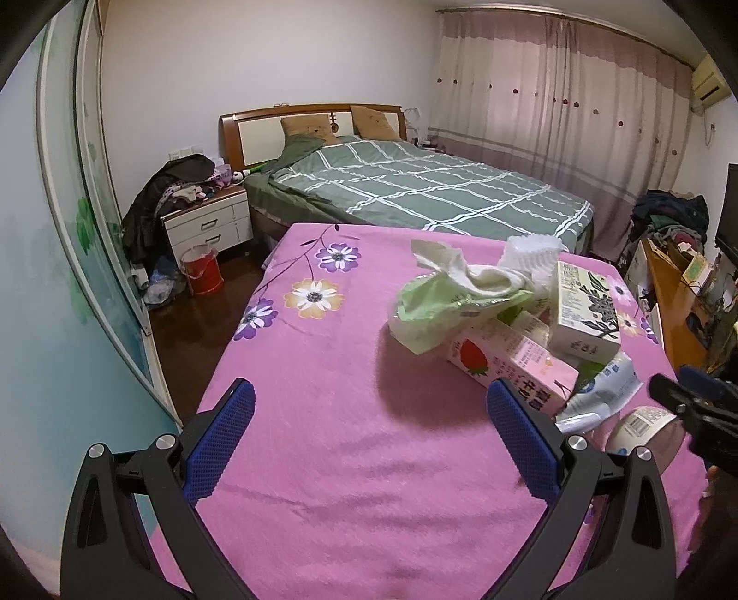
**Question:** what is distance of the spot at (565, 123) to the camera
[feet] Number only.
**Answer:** 6.1

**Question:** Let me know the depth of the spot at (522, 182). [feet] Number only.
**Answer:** 5.7

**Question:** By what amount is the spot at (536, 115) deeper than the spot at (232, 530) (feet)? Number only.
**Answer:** 6.2

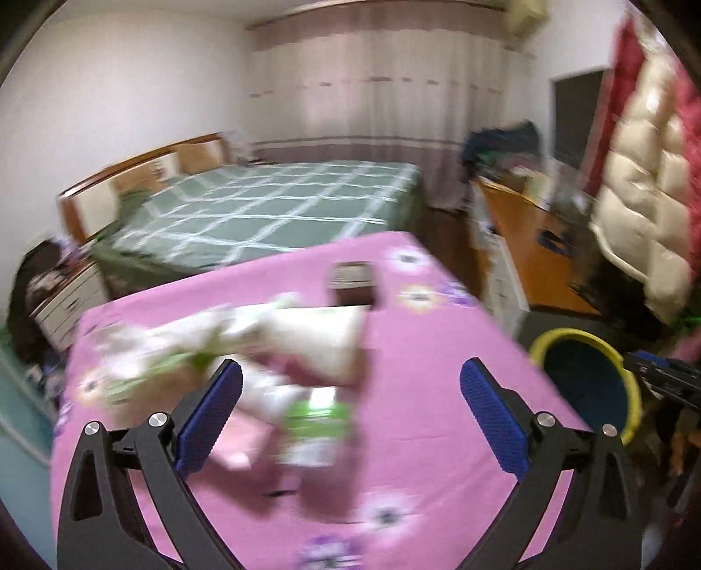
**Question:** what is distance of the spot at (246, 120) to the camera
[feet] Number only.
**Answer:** 9.0

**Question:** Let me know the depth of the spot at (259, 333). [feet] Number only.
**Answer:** 0.9

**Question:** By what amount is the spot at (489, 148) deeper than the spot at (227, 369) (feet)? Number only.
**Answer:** 5.4

